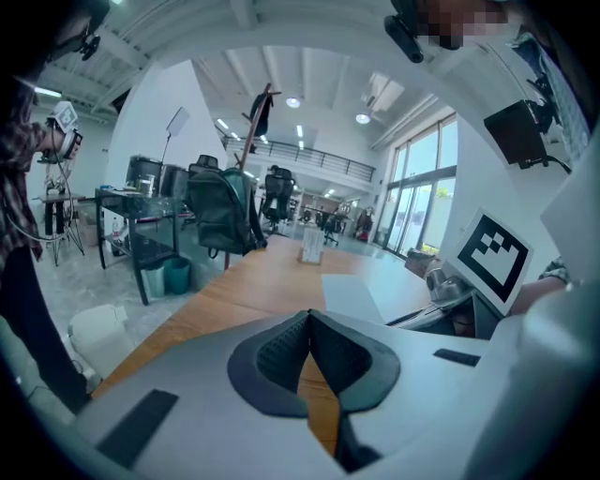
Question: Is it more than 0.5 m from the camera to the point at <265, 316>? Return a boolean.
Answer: False

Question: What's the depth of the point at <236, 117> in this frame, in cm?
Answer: It's roughly 405.6 cm from the lens.

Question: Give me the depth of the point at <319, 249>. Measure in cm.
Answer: 61.4 cm from the camera.

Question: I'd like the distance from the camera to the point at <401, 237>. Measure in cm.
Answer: I'd say 382.1 cm.

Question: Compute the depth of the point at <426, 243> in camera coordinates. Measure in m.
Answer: Estimated at 2.929 m.

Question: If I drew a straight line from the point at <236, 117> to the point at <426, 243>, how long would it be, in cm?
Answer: That's roughly 742.0 cm.

